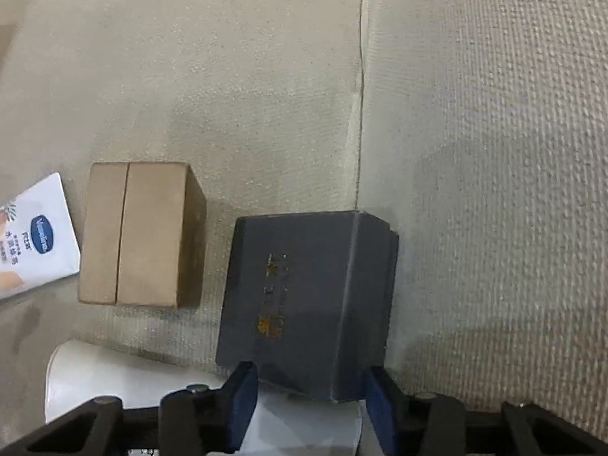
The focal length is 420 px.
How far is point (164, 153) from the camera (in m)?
0.211
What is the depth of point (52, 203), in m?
0.192
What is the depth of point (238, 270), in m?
0.197
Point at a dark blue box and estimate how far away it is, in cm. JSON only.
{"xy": [304, 288], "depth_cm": 16.5}
